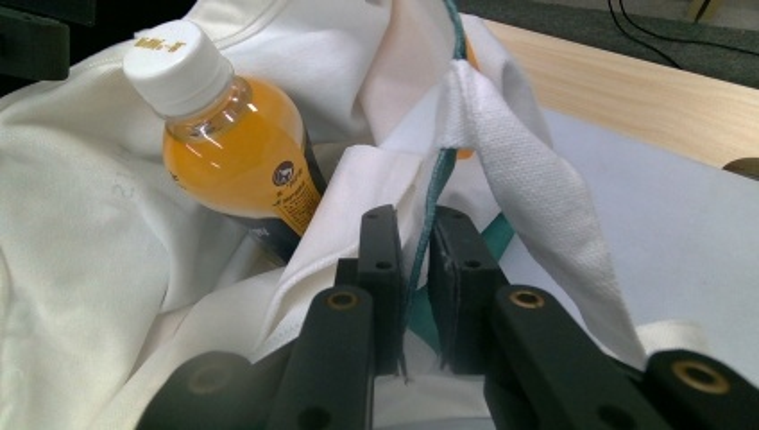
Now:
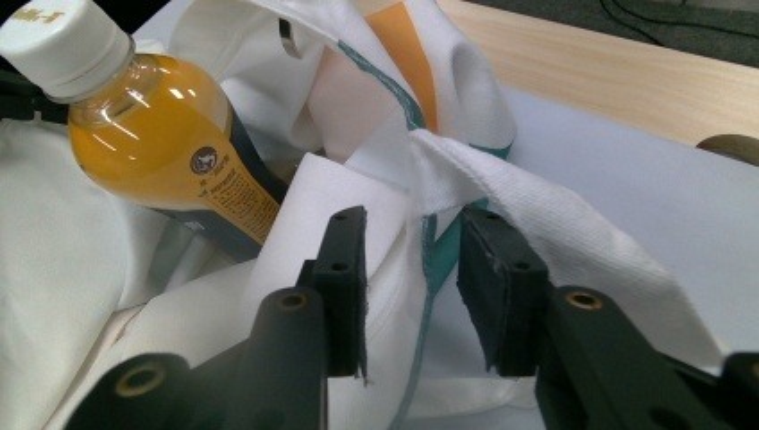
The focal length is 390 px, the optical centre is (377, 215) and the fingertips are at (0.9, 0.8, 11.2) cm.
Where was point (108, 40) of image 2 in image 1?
[216, 67]
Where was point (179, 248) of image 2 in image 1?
[229, 251]
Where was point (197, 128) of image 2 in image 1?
[281, 144]
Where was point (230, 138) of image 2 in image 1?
[304, 153]
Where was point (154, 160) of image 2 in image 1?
[242, 172]
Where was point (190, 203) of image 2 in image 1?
[263, 211]
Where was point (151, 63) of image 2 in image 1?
[243, 86]
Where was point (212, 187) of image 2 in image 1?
[285, 197]
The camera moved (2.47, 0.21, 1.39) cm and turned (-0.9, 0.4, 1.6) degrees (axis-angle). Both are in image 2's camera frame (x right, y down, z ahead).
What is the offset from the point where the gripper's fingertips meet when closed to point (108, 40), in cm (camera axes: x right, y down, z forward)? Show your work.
Match in image 1: (216, 67)
Lens distortion: small
Without the rotation = (216, 67) rotated by (0.9, -0.4, -1.6) degrees = (208, 64)
Disparity in x = 208 - 108 = 100 px
Pixels from centre = 208 - 377 = -169 px
Depth = (focal length · move right - pixels from centre · move ahead) / disparity = (390 · 2.47 - (-169) · 1.39) / 100 = (963.3 - (-234.91)) / 100 = 1198.21 / 100 = 12.0 cm
Right of the camera ≈ -8.4 cm
Down from the camera ≈ -5.5 cm
From the fingertips = (right, down, depth) - fingertips = (-8.4, -5.5, 12.0) - (0.9, 0.8, 11.2) = (-9.3, -6.3, 0.8) cm
Between the fingers? no
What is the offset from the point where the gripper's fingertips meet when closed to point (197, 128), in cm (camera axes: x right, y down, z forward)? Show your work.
Match in image 1: (281, 144)
Lens distortion: small
Without the rotation = (281, 144) rotated by (0.9, -0.4, -1.6) degrees = (276, 140)
Disparity in x = 276 - 197 = 79 px
Pixels from centre = 276 - 377 = -101 px
Depth = (focal length · move right - pixels from centre · move ahead) / disparity = (390 · 2.47 - (-101) · 1.39) / 79 = (963.3 - (-140.39)) / 79 = 1103.69 / 79 = 14.0 cm
Right of the camera = (x - centre x) · depth / focal length = (197 - 377) · 14.0 / 390 = -6.5 cm
Down from the camera = (y - centre y) · depth / focal length = (128 - 215) · 14.0 / 390 = -3.1 cm
From the fingertips = (right, down, depth) - fingertips = (-6.5, -3.1, 14.0) - (0.9, 0.8, 11.2) = (-7.4, -3.9, 2.8) cm
Between the fingers? no
